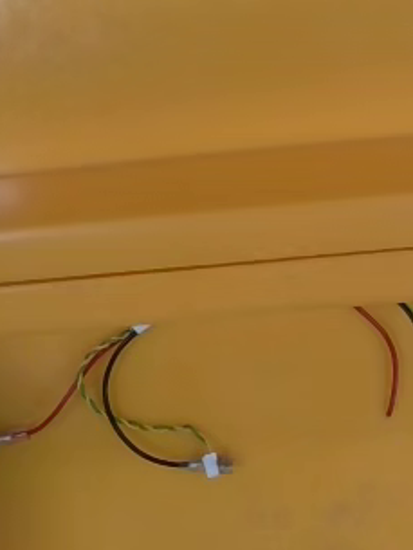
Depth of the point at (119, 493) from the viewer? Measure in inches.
11.8

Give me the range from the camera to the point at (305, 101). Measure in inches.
9.5

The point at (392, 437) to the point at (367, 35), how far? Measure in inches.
6.1

